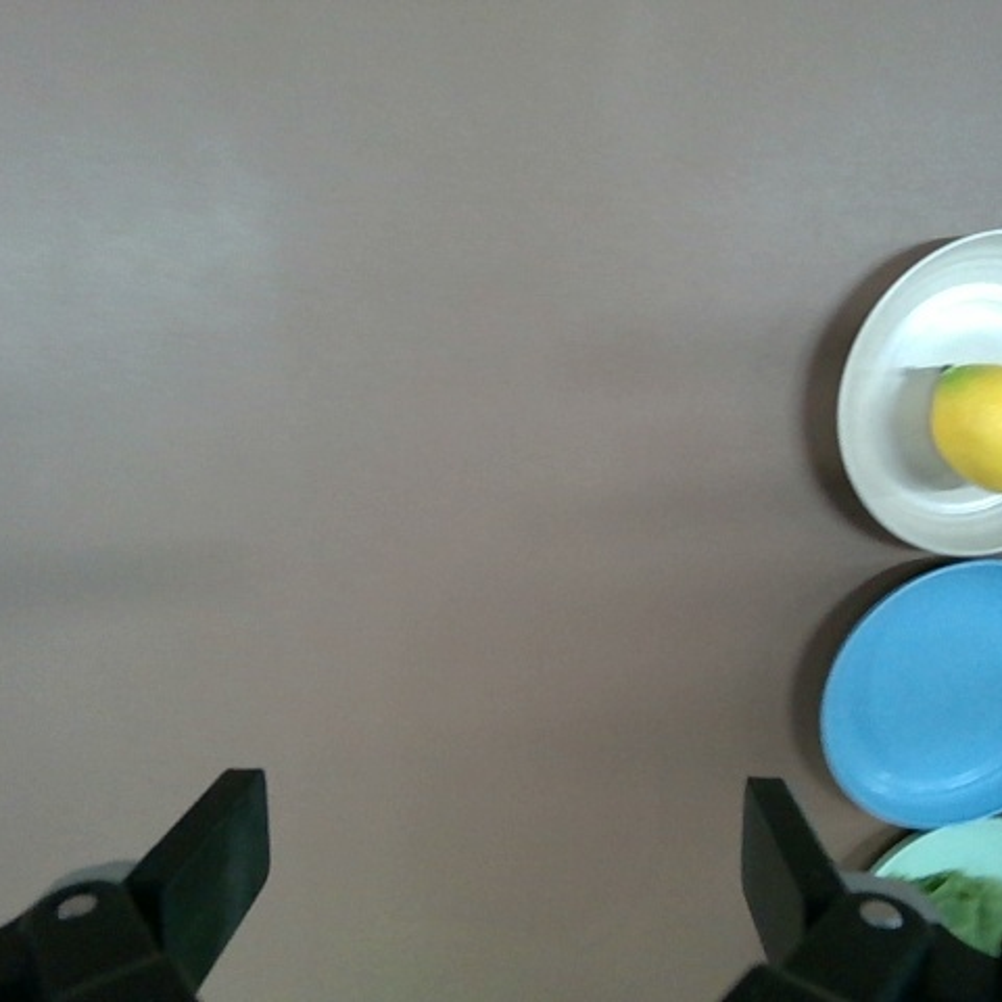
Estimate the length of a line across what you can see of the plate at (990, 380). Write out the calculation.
Physical span ~ 19.8 cm
Endpoints: (990, 232), (990, 554)
Apparent span = 554 - 232 = 322 px
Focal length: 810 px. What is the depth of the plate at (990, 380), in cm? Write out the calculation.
Depth = focal length * physical span / apparent span = 810 * 19.8 / 322 = 49.8 cm
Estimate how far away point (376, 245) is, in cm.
45.0
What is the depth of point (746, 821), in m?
0.146
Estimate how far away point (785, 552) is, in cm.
52.3
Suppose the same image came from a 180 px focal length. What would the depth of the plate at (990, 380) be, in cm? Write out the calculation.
Depth = focal length * physical span / apparent span = 180 * 19.8 / 322 = 11.1 cm
